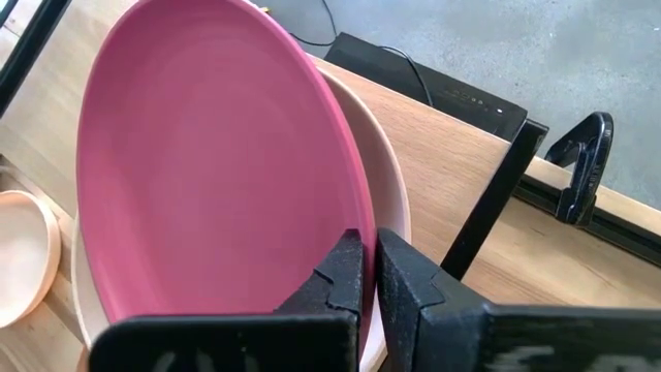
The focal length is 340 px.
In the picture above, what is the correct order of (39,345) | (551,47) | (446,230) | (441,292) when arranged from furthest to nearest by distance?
(551,47), (39,345), (446,230), (441,292)

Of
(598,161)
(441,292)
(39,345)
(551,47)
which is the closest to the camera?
(441,292)

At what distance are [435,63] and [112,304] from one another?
126.2 cm

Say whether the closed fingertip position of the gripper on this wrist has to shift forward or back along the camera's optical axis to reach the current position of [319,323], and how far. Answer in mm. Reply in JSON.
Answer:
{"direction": "back", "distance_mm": 74}

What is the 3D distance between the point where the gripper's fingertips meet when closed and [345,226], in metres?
0.01

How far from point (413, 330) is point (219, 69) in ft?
0.45

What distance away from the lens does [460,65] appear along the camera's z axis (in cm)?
120.0

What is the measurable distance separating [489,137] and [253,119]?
127 mm

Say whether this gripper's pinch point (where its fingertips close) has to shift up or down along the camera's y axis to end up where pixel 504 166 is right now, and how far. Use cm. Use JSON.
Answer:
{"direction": "up", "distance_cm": 2.8}

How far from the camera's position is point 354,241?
93mm

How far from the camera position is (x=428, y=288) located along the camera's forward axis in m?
0.07

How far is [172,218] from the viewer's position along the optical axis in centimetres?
19.0

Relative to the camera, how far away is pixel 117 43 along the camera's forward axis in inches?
6.33

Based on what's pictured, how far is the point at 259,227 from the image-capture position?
15.7 cm

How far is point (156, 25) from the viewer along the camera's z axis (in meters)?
0.15

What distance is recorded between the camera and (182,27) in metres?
0.15

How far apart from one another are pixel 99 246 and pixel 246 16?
16.1cm

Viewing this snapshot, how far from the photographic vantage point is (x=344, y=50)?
30.83 inches

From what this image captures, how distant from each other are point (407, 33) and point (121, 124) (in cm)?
128.6

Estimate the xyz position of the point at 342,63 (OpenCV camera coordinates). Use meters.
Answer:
(0.015, -0.286, 0.777)

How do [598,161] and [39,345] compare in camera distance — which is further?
[39,345]

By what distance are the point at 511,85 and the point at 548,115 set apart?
156 millimetres

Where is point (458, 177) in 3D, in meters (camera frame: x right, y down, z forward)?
(0.068, -0.005, 0.187)

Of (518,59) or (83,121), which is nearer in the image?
(83,121)

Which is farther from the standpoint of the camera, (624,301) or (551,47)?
(551,47)

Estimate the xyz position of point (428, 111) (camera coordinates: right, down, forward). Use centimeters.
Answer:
(5.4, -4.5, 19.8)

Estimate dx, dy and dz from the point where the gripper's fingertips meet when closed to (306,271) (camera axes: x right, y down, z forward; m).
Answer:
(-0.023, 0.017, 0.032)
